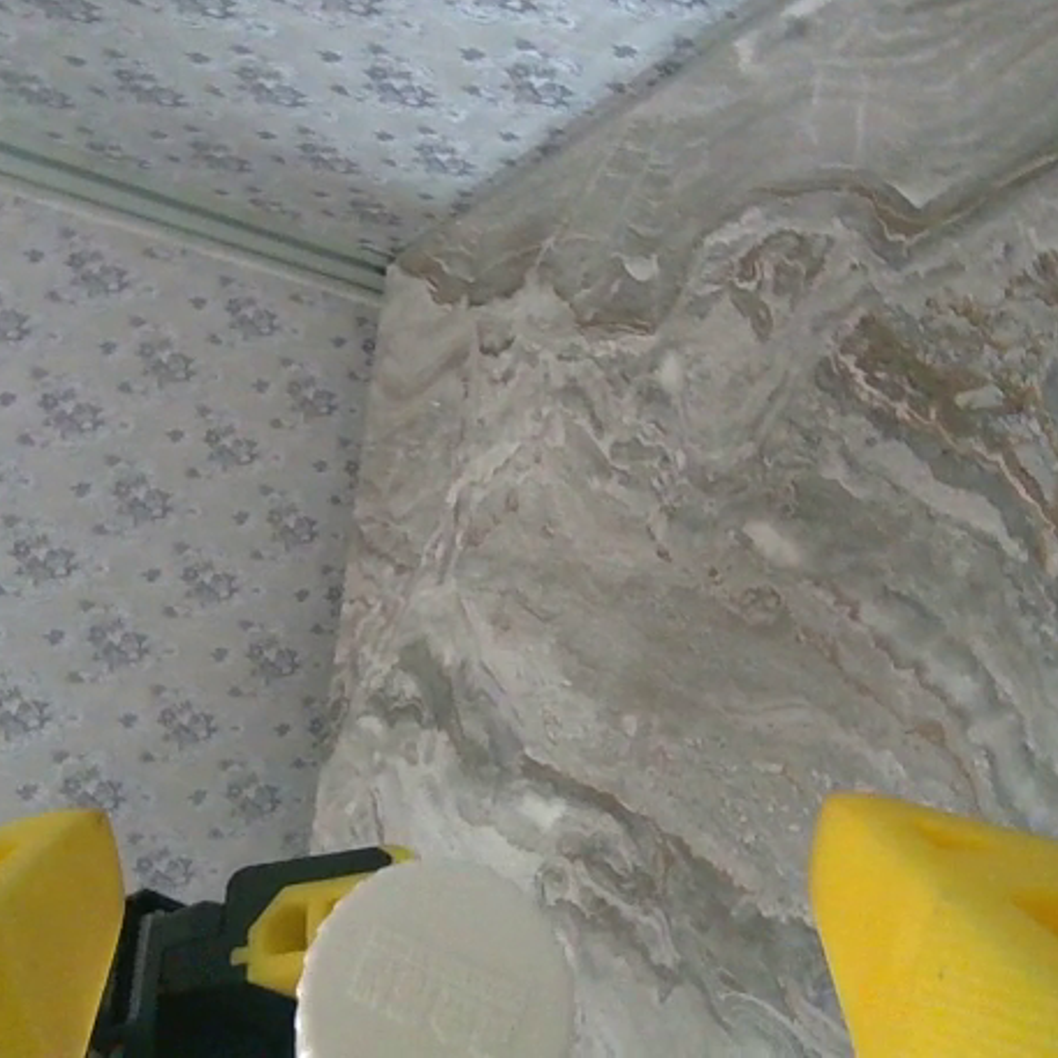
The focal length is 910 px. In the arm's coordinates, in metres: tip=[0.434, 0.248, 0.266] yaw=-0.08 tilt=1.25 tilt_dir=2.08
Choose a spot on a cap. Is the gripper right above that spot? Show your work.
Cap: pixel (434, 966)
Spot straight below the gripper: right of the picture
Offset right in the picture ≈ -0.047 m
Offset up in the picture ≈ -0.012 m
Picture right, in the arm's axes = (cos(yaw), sin(yaw)) = (cos(-0.08), sin(-0.08)) = (0.997, -0.080)
Picture up, in the arm's axes = (-sin(yaw), cos(yaw)) = (0.080, 0.997)
Move = offset right × picture right + offset up × picture up = -0.047 × (0.997, -0.080) + (-0.012) × (0.080, 0.997) = (-0.048, -0.008) m
New position = tip + move = (0.434, 0.248) + (-0.048, -0.008) = (0.386, 0.240) m
Distance to move = √((-0.048)² + (-0.008)²) = 0.049 m
Lined up (within 0.02 m)? 0.049 ≥ 0.02, so no
